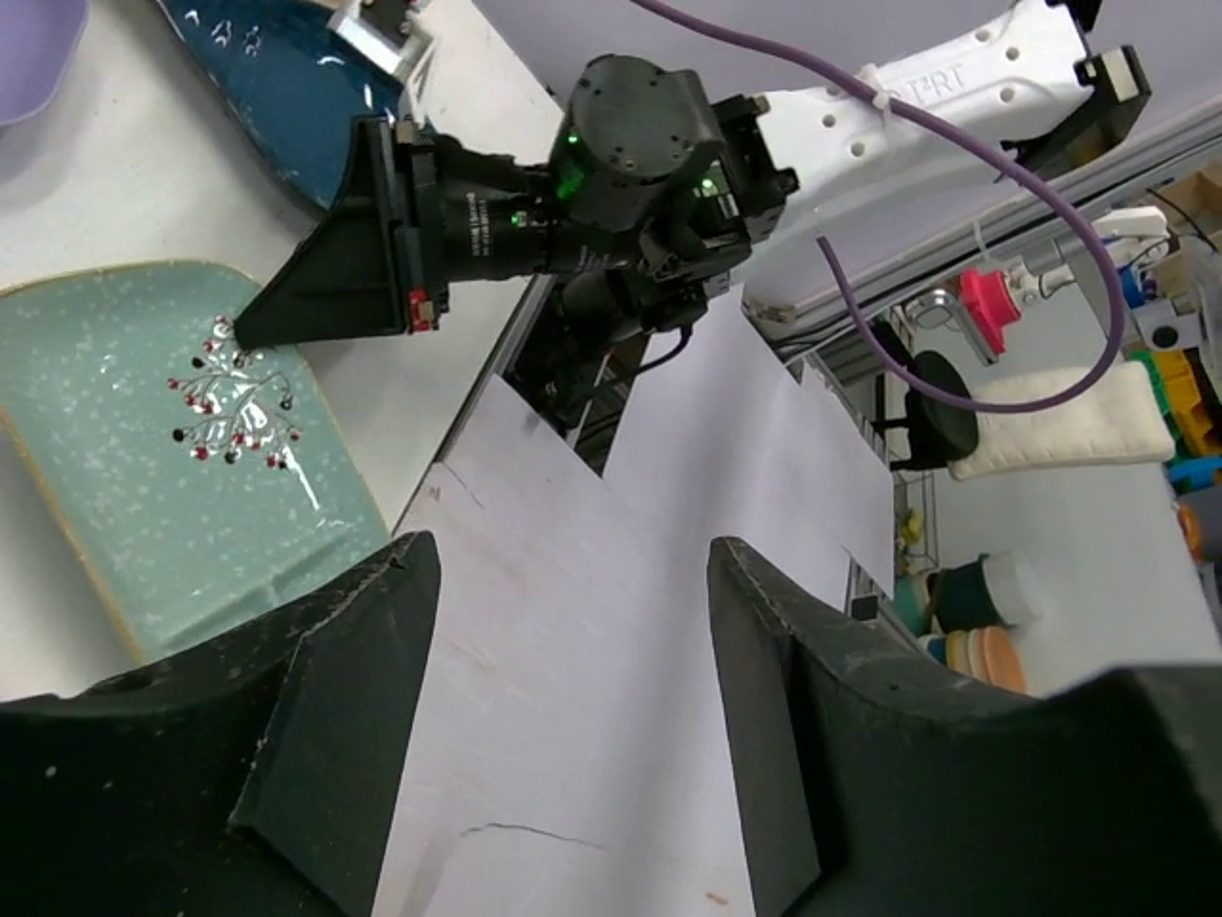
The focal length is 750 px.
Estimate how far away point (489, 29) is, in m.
0.663
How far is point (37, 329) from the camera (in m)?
0.302
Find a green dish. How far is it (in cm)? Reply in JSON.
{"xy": [205, 491], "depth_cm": 33.4}
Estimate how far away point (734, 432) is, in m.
0.756
